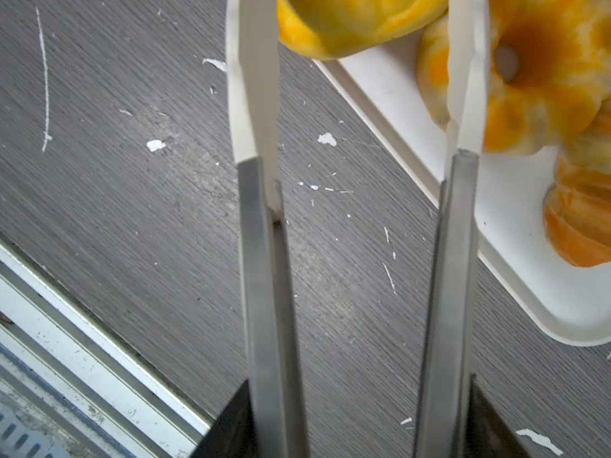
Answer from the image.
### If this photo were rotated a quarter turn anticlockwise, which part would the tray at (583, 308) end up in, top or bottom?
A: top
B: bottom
A

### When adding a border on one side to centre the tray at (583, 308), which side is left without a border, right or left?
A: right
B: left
B

